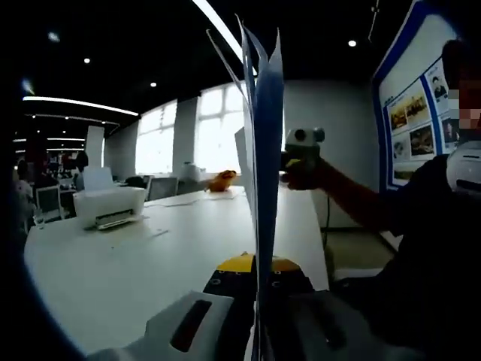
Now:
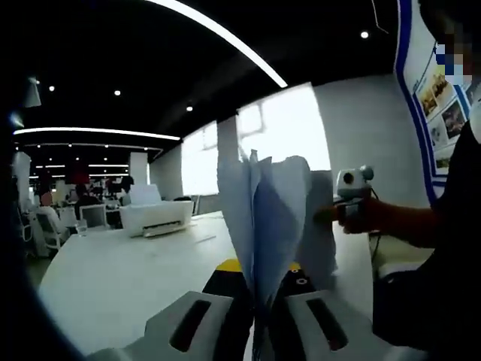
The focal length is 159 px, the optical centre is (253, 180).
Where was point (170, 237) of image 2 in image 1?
[123, 229]
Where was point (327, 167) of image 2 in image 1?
hidden
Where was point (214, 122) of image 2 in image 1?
[175, 102]
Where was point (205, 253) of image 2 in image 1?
[161, 252]
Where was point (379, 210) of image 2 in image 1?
moved
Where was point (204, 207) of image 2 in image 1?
[155, 191]
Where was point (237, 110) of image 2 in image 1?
[200, 92]
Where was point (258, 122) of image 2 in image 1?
[219, 107]
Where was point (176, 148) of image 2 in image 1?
[134, 124]
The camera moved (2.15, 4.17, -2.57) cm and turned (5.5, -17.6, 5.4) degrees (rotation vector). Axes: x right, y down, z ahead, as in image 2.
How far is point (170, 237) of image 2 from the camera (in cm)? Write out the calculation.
Match in image 1: (123, 229)
Lens distortion: too large to triangulate
Depth by eye ≈ 60.8 cm
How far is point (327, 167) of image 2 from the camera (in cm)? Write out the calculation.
Match in image 1: hidden, so can't triangulate
Depth by eye ≈ 222.5 cm
